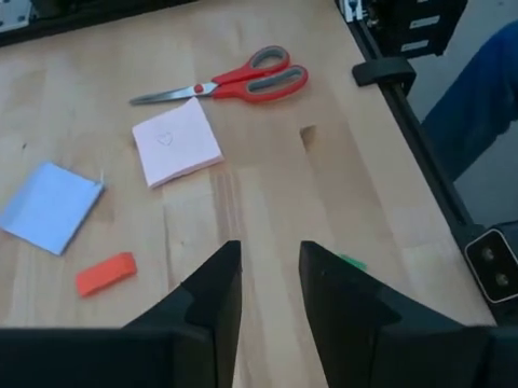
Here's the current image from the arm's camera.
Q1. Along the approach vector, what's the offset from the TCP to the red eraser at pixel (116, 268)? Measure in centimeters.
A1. About 15.7 centimeters.

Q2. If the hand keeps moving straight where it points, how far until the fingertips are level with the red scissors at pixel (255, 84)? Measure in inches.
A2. Around 11.4 inches to go.

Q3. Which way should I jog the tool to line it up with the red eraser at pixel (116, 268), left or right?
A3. Pretty sure it's left.

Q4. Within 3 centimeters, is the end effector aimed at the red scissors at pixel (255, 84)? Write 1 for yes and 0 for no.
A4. 0

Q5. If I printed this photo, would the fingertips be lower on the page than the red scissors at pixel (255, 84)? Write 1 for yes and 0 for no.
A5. 1.

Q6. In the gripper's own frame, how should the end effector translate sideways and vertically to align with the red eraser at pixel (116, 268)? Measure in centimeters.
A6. Go 11.5 centimeters to the left and 10.1 centimeters down.

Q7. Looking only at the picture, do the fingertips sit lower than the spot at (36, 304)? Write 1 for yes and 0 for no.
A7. 0.

